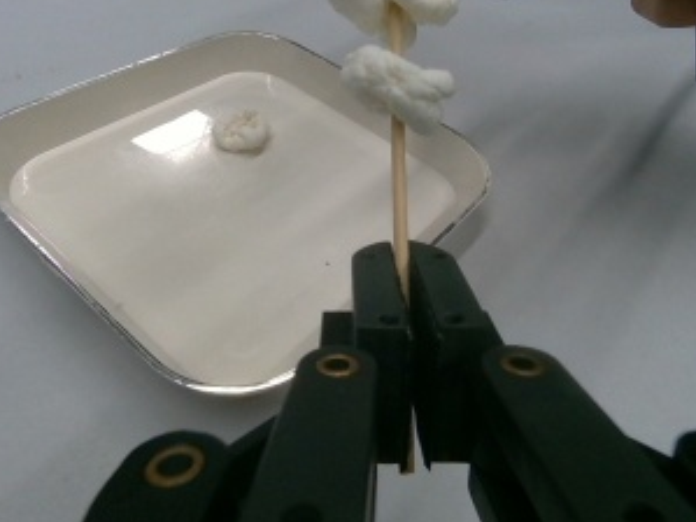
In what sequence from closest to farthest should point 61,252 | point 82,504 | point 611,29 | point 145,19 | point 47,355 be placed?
point 82,504
point 47,355
point 61,252
point 145,19
point 611,29

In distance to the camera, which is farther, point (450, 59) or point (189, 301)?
point (450, 59)

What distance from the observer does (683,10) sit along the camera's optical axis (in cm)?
18.0

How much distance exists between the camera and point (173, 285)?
0.534 feet

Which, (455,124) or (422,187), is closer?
(422,187)

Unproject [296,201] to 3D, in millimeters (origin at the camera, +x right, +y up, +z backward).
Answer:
(-20, 23, -195)

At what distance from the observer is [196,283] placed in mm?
164

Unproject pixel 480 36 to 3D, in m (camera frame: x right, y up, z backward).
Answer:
(0.085, 0.144, -0.320)

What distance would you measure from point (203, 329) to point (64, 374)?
0.130ft

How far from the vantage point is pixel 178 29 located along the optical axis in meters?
0.273

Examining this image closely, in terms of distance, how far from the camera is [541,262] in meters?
0.195

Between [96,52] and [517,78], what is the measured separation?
22.8cm

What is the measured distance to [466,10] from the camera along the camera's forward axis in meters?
0.345

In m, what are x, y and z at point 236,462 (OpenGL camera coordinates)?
(-0.013, -0.024, -0.060)

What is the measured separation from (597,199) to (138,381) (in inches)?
7.86

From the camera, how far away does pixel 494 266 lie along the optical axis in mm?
190

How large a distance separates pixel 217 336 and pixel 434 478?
74 mm

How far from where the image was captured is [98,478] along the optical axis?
0.125 meters

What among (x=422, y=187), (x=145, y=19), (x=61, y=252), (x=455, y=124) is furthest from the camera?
(x=145, y=19)

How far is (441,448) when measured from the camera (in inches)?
3.01

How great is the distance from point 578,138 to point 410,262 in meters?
0.199

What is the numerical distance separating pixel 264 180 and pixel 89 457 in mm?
114

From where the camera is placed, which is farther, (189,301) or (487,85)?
(487,85)
